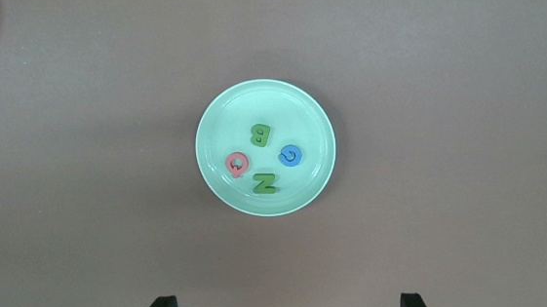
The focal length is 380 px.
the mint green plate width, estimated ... 19.6 cm
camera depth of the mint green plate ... 54.6 cm
